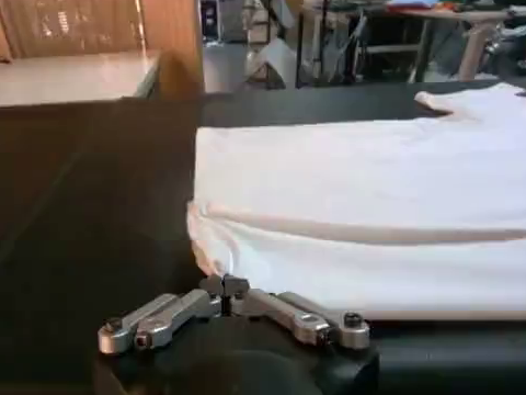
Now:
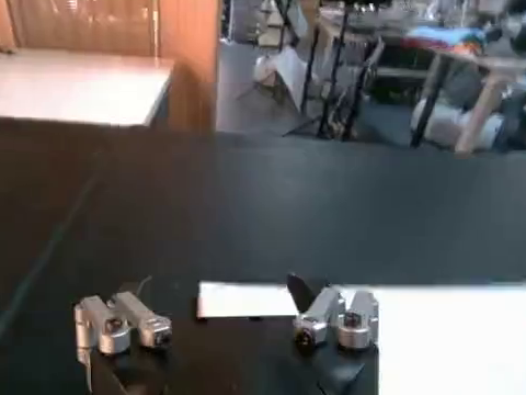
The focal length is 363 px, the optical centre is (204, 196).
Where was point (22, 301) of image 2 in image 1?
[36, 218]
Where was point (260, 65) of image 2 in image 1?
[250, 60]
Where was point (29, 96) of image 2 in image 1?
[28, 89]
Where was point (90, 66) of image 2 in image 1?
[82, 63]
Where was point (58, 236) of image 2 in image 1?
[63, 176]
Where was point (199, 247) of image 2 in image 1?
[189, 169]
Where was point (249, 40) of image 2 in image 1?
[238, 39]
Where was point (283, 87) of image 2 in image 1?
[275, 77]
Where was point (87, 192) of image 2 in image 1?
[86, 146]
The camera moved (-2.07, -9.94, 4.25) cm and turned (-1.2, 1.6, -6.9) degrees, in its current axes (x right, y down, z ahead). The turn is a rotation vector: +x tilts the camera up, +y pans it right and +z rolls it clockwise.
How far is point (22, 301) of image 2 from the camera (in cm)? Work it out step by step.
In image 1: (36, 218)
Lens distortion: small
With the camera's turn undone = (36, 218) rotated by (1.2, -1.6, 6.9) degrees = (23, 189)
Disparity in y = 189 - 301 = -112 px
Pixels from centre = 189 - 196 = -7 px
Depth = (focal length * move down - pixels from centre * move ahead) / disparity = (363 * (-9.94) - (-7) * 4.25) / (-112) = (-3608.22 - (-29.75)) / (-112) = -3578.47 / (-112) = 32.0 cm
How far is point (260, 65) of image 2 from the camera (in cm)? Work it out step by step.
In image 1: (250, 60)
Lens distortion: small
With the camera's turn undone = (250, 60) rotated by (1.2, -1.6, 6.9) degrees = (257, 58)
Disparity in y = 58 - 65 = -7 px, too small to triangulate
Estimated depth ≈ 402.9 cm
